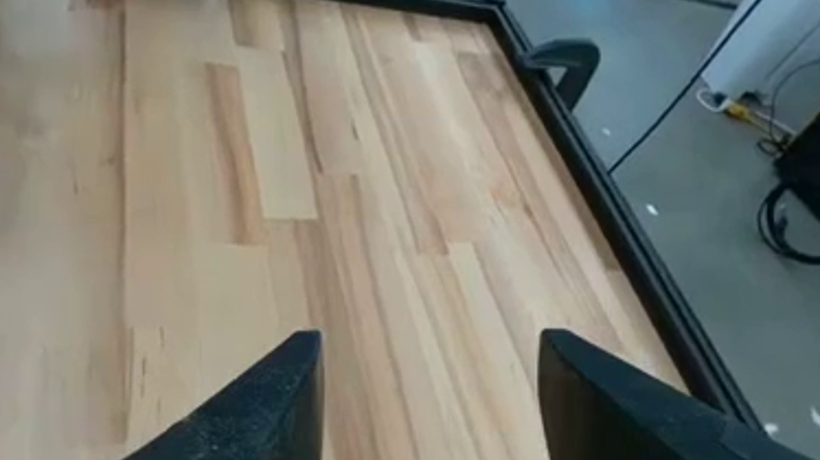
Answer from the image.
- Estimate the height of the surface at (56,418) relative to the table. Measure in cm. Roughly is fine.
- 0 centimeters
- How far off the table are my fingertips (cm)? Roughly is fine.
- 28 centimeters
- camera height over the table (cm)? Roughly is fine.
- 37 centimeters
